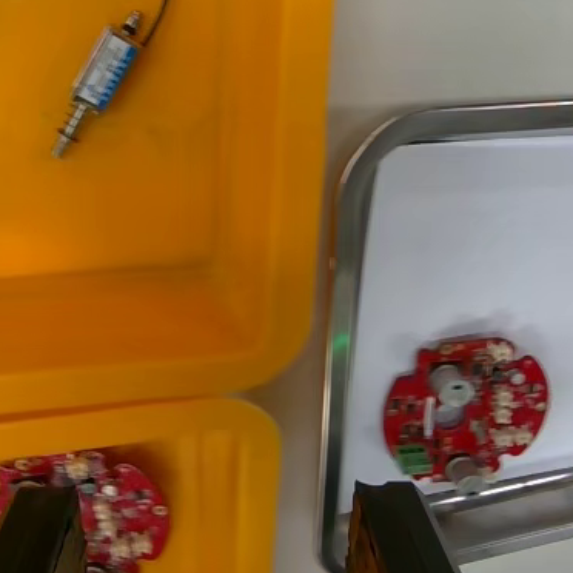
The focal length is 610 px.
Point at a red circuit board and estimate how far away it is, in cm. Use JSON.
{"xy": [509, 402], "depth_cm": 31.5}
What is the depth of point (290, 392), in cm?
30.3
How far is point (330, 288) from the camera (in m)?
0.273
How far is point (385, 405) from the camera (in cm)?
31.8
